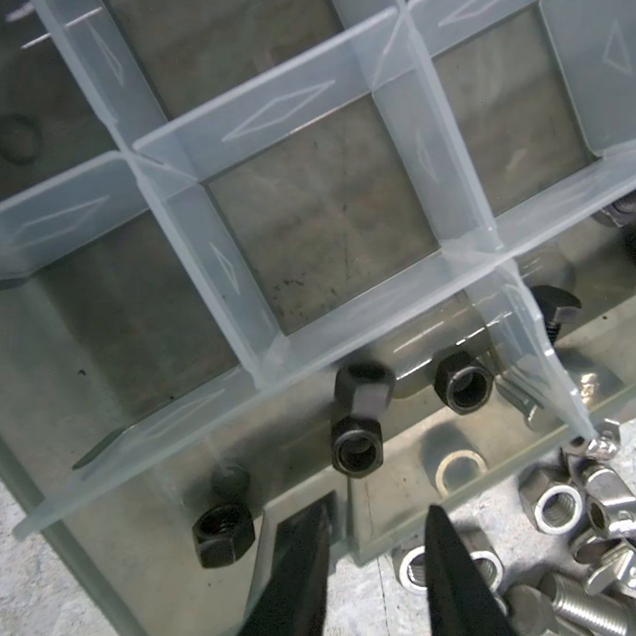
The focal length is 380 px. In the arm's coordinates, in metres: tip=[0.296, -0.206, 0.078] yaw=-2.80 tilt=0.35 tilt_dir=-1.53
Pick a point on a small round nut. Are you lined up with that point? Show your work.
Small round nut: pixel (552, 502)
Going straight down, the gripper lands at: (356, 422)
Gap right in the image: about 0.090 m
Gap up in the image: about -0.045 m
Image right, in the arm's axes = (cos(yaw), sin(yaw)) = (cos(-2.80), sin(-2.80)) = (-0.942, -0.335)
Image up, in the arm's axes = (-sin(yaw), cos(yaw)) = (0.335, -0.942)
Move = gap right * image right + gap up * image up = 0.090 * (-0.942, -0.335) + (-0.045) * (0.335, -0.942) = (-0.100, 0.012) m
Goal = tip + move = (0.296, -0.206) + (-0.100, 0.012) = (0.196, -0.194) m
Distance to move = sqrt((-0.100)^2 + 0.012^2) = 0.101 m
Lined up (within 0.02 m)? 0.101 >= 0.02, so no
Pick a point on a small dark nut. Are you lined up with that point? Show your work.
Small dark nut: pixel (222, 530)
Going straight down, the gripper lands at: (356, 422)
Gap right in the image: about -0.051 m
Gap up in the image: about -0.036 m
Image right, in the arm's axes = (cos(yaw), sin(yaw)) = (cos(-2.80), sin(-2.80)) = (-0.942, -0.335)
Image up, in the arm's axes = (-sin(yaw), cos(yaw)) = (0.335, -0.942)
Move = gap right * image right + gap up * image up = -0.051 * (-0.942, -0.335) + (-0.036) * (0.335, -0.942) = (0.036, 0.051) m
Goal = tip + move = (0.296, -0.206) + (0.036, 0.051) = (0.332, -0.155) m
Distance to move = sqrt(0.036^2 + 0.051^2) = 0.062 m
Lined up (within 0.02 m)? 0.062 >= 0.02, so no
